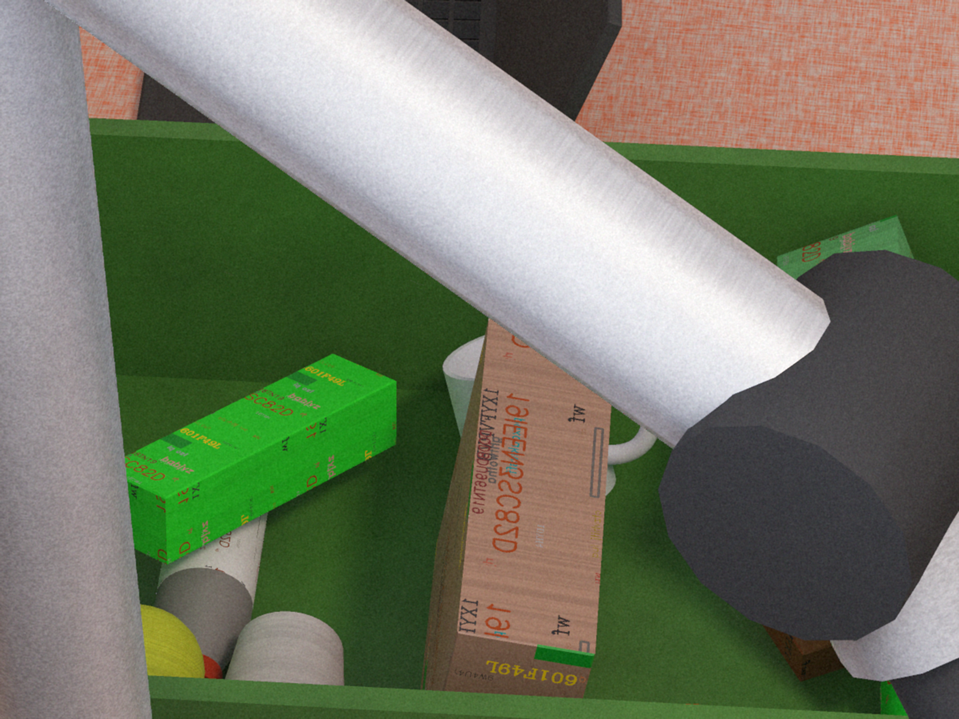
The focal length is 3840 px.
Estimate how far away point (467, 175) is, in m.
1.207
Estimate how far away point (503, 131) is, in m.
1.211
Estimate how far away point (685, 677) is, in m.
1.916
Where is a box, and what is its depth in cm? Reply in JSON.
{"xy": [256, 454], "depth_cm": 189.8}
